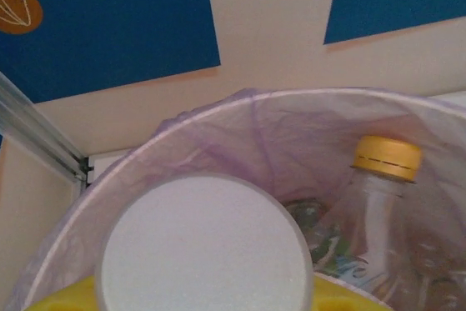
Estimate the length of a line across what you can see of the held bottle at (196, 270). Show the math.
Physical size ≈ 4.1 cm
Edge pixels: (95, 270), (313, 270)
Size in pixels = 313 − 95 = 218 px
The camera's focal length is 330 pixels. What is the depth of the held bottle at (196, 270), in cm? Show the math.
Distance = focal length × physical size / size in pixels = 330 × 4.1 / 218 = 6.2 cm
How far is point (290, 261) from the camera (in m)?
0.062
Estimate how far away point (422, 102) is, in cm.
14.8
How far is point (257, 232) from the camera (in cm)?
6.5
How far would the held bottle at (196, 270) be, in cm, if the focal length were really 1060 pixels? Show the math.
Distance = focal length × physical size / size in pixels = 1060 × 4.1 / 218 = 19.9 cm
